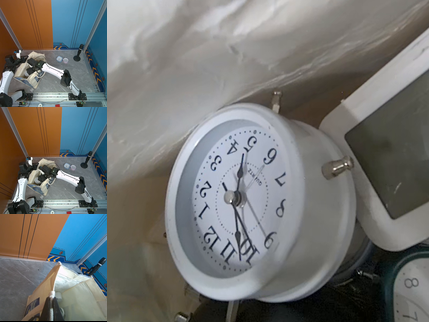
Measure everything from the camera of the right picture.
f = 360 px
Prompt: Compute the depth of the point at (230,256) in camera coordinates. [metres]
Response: approximately 0.160m

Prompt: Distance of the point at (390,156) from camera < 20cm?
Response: yep

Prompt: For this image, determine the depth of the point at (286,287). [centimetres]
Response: approximately 15.5cm

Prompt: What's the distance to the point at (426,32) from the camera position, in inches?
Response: approximately 5.6in

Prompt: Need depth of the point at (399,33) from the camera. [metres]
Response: approximately 0.150m

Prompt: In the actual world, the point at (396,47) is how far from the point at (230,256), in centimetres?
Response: approximately 11.5cm

